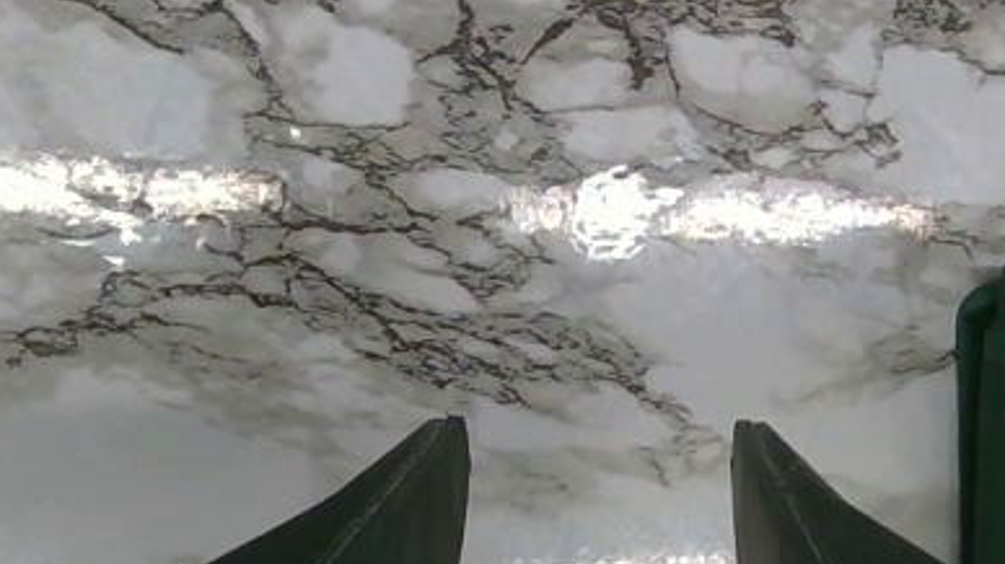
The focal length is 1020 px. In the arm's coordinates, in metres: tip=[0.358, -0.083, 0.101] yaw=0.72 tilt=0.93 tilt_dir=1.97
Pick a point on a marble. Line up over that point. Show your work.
Marble: at (319, 68)
Where the gripper would land: (470, 402)
Gap right in the image ≈ -0.032 m
Gap up in the image ≈ 0.071 m
Image right, in the arm's axes = (cos(yaw), sin(yaw)) = (cos(0.72), sin(0.72)) = (0.752, 0.659)
Image up, in the arm's axes = (-sin(yaw), cos(yaw)) = (-0.659, 0.752)
Move = gap right × image right + gap up × image up = -0.032 × (0.752, 0.659) + 0.071 × (-0.659, 0.752) = (-0.071, 0.032) m
Target = tip + move = (0.358, -0.083) + (-0.071, 0.032) = (0.287, -0.051) m
Length of the move = √((-0.071)² + 0.032²) = 0.078 m
Lined up before the move (within 0.02 m)? 0.078 ≥ 0.02, so no
